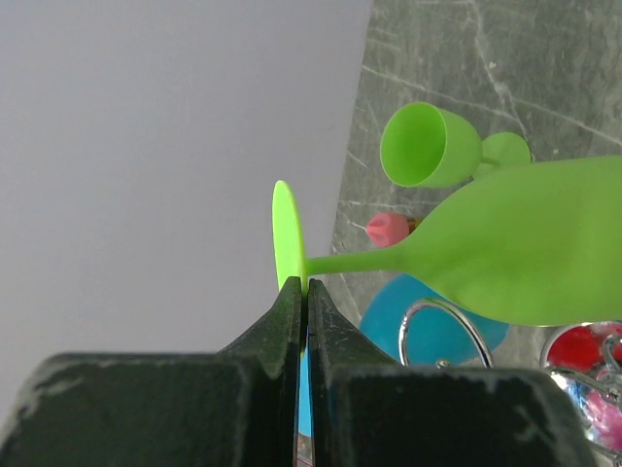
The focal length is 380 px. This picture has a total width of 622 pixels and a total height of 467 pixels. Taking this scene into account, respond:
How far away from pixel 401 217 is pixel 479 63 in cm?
22.8

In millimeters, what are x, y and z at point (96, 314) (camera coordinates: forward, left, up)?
(541, 306, -113)

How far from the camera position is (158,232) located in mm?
559

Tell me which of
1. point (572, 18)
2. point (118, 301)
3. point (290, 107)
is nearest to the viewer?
point (572, 18)

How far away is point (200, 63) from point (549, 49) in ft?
1.42

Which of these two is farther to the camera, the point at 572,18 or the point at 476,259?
the point at 572,18

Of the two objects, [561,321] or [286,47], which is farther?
[286,47]

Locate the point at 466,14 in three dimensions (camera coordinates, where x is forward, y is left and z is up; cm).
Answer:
(50.3, -20.8, 29.6)

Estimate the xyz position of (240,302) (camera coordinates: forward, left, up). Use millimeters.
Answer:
(672, 123, -116)

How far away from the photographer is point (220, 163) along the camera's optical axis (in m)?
0.58

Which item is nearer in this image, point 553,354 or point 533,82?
point 553,354

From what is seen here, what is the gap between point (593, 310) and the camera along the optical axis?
16.5cm

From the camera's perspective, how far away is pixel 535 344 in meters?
0.43

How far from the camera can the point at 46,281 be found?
1.622 ft

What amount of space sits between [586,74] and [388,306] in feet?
1.12

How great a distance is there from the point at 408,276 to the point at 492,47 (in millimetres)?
362

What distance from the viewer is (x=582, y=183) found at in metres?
0.16

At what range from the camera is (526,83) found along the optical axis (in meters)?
0.44

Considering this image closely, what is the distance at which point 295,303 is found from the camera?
0.11m

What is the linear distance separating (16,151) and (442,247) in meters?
0.50

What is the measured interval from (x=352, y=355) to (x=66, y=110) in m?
0.52

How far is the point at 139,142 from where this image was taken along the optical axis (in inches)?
20.07

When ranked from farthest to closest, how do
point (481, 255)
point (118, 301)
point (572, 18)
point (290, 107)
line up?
point (290, 107), point (118, 301), point (572, 18), point (481, 255)
